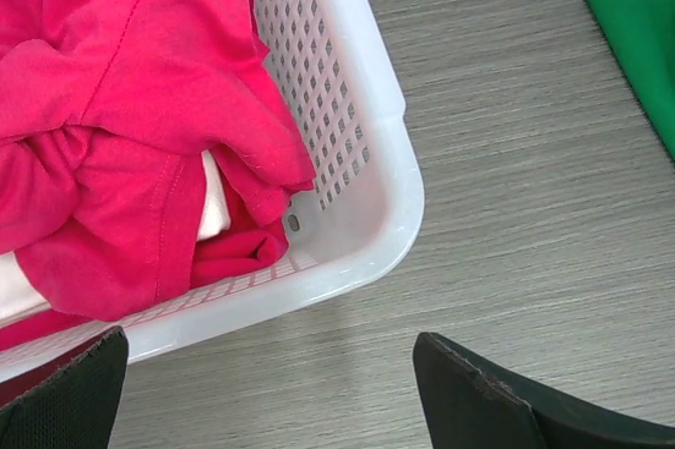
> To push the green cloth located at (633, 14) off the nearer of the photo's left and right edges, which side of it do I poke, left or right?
left
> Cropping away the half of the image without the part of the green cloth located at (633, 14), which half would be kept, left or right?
right
